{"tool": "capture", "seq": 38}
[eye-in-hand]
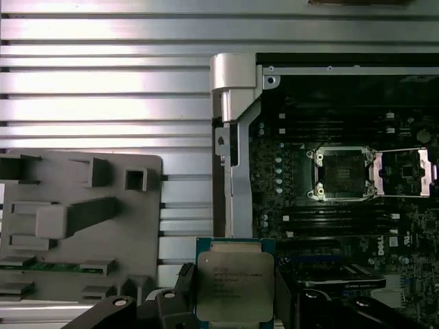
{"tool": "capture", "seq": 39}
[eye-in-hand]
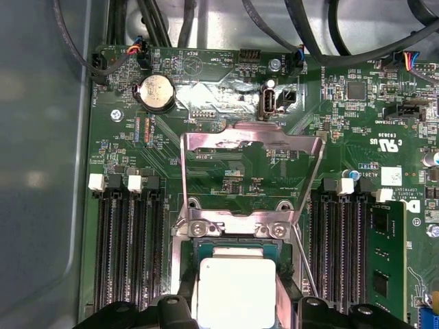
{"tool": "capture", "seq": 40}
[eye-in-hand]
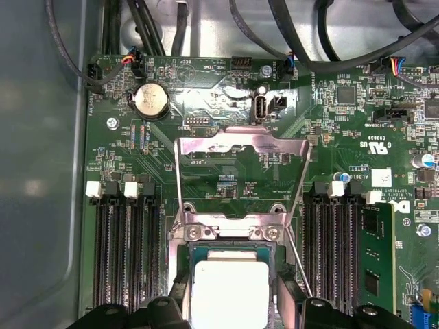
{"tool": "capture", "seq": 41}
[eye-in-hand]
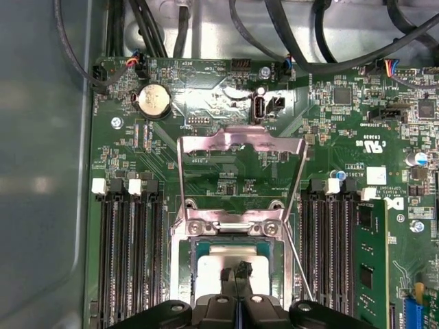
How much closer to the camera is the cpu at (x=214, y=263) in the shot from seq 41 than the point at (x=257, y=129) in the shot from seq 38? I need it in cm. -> 21.2 cm
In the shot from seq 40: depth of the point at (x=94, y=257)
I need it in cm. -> About 16.0 cm
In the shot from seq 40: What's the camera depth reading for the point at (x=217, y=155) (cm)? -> About 16.8 cm
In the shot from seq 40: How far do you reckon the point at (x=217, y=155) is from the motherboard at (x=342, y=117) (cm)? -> About 8.4 cm
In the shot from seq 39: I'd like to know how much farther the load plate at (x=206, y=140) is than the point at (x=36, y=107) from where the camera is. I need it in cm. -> About 4.4 cm
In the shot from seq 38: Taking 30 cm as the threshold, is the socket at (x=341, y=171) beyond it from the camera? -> Yes
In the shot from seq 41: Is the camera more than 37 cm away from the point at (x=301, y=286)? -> No
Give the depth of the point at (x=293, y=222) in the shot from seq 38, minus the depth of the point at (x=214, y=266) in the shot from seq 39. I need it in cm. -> 22.0 cm
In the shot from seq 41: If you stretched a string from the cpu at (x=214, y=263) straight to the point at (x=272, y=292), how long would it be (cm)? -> About 4.3 cm
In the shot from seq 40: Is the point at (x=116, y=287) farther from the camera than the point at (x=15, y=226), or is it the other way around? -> The point at (x=116, y=287)
